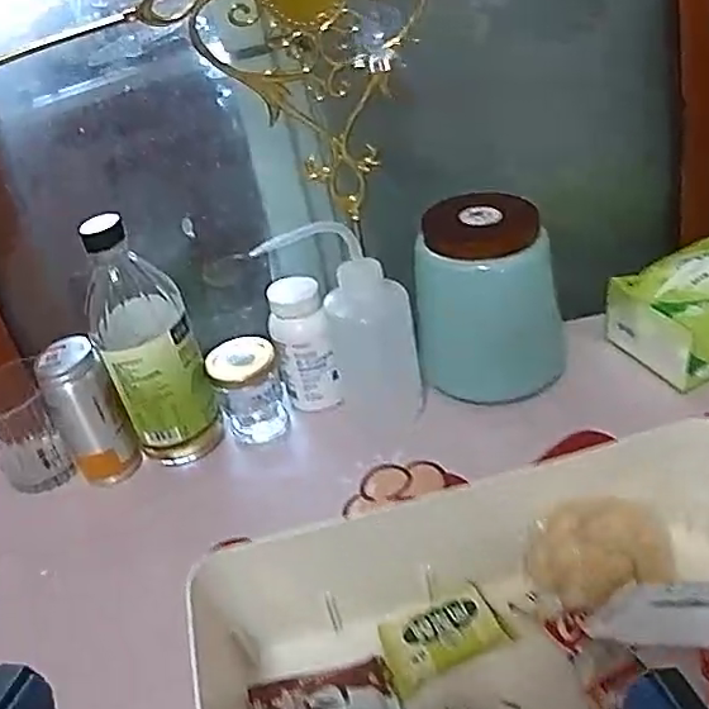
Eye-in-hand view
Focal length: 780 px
Query: With fingers that open to 16 cm, is the teal canister narrow enough for the gripper to close around it?
(A) Yes (B) No
Result: A
Query: Which horizontal direction must the teal canister itself travel to be centred in the picture?
(A) right (B) left
Result: B
